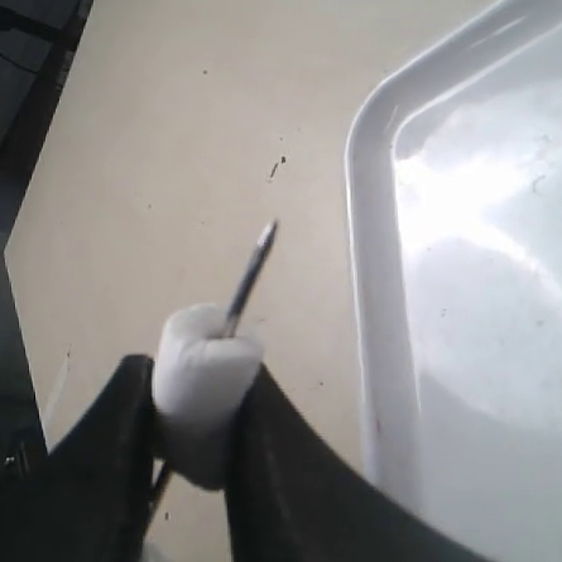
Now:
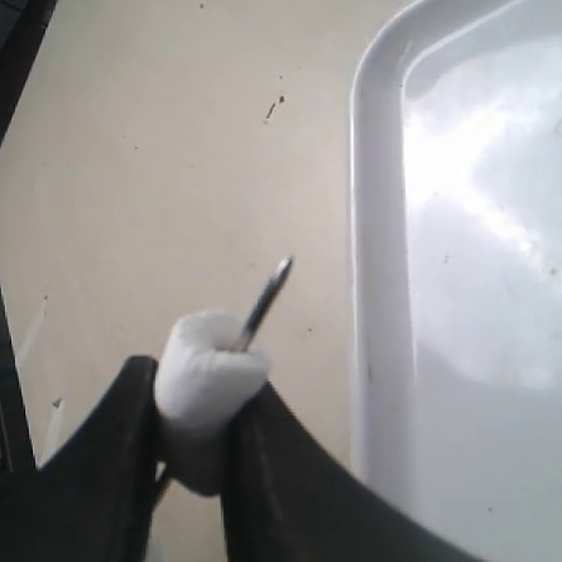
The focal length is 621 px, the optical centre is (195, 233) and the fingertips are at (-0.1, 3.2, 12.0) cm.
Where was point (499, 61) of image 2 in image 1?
[479, 122]
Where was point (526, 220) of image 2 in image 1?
[512, 273]
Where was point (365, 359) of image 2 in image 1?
[373, 414]
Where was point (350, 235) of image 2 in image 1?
[352, 291]
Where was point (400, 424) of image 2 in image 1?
[411, 475]
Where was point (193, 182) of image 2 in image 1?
[203, 239]
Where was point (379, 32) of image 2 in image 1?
[368, 97]
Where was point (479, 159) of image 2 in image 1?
[466, 215]
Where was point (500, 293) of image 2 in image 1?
[494, 343]
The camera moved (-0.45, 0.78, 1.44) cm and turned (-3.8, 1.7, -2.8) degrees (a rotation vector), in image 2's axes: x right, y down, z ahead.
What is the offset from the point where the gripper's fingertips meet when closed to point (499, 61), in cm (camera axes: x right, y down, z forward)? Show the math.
Same point in image 1: (479, 122)
Lens distortion: small
With the camera's turn undone = (479, 122) rotated by (3.8, -1.7, 2.8) degrees = (467, 94)
Shift in y = 94 - 61 = 33 px
Pixels from centre = 94 - 233 = -139 px
Depth = (focal length * move down - pixels from centre * move ahead) / shift = (621 * 0.78 - (-139) * 1.44) / 33 = (484.38 - (-200.16)) / 33 = 684.54 / 33 = 20.7 cm
Right of the camera = (x - centre x) * depth / focal length = (499 - 195) * 20.7 / 621 = 10.1 cm
Down from the camera = (y - centre y) * depth / focal length = (61 - 233) * 20.7 / 621 = -5.7 cm
From the fingertips = (right, down, depth) - fingertips = (10.1, -5.7, 20.7) - (-0.1, 3.2, 12.0) = (10.2, -8.9, 8.7) cm
Between the fingers? no
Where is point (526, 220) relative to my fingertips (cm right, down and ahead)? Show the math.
Same point in image 1: (512, 273)
Lens distortion: small
With the camera's turn undone = (512, 273) rotated by (3.8, -1.7, 2.8) degrees = (487, 246)
Shift in x = 487 - 526 = -39 px
Pixels from centre = 487 - 195 = 292 px
Depth = (focal length * move right - pixels from centre * move ahead) / shift = (621 * (-0.45) - 292 * 1.44) / (-39) = (-279.45 - 420.48) / (-39) = -699.93 / (-39) = 17.9 cm
Right of the camera = (x - centre x) * depth / focal length = (526 - 195) * 17.9 / 621 = 9.5 cm
Down from the camera = (y - centre y) * depth / focal length = (220 - 233) * 17.9 / 621 = -0.4 cm
From the fingertips = (right, down, depth) - fingertips = (9.5, -0.4, 17.9) - (-0.1, 3.2, 12.0) = (9.6, -3.6, 5.9) cm
Between the fingers? no
